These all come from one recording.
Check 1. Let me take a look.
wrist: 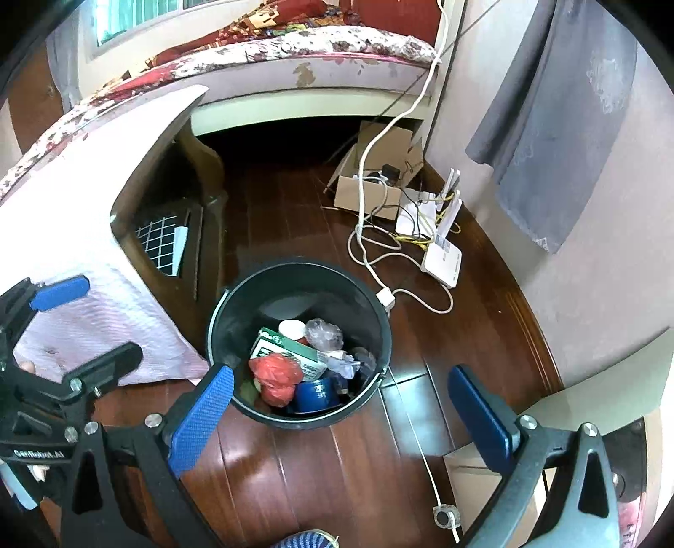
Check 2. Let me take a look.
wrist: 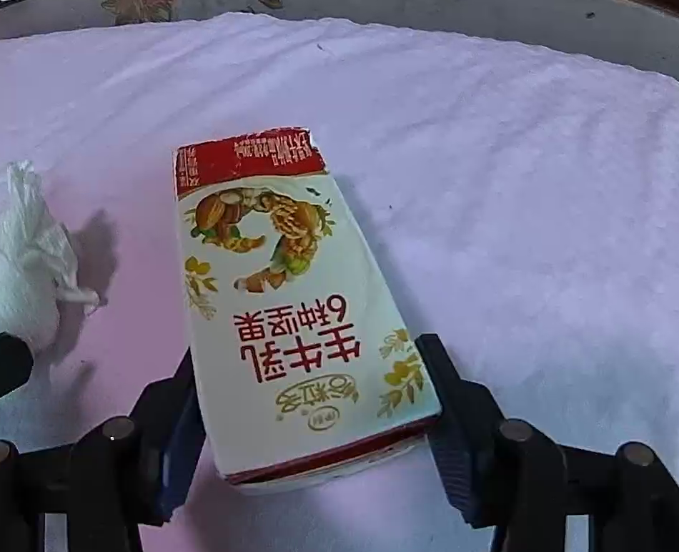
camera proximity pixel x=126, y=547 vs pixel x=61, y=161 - pixel x=126, y=547
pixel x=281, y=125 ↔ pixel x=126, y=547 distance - 0.187 m
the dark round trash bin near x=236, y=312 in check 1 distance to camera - 0.371 m
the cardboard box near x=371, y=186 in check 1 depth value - 0.719 m
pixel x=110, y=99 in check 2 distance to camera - 0.235 m
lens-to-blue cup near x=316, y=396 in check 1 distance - 0.401 m
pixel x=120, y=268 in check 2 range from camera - 0.164 m
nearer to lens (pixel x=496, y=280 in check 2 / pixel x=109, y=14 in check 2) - pixel x=496, y=280 in check 2
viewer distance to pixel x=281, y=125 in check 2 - 0.200 m
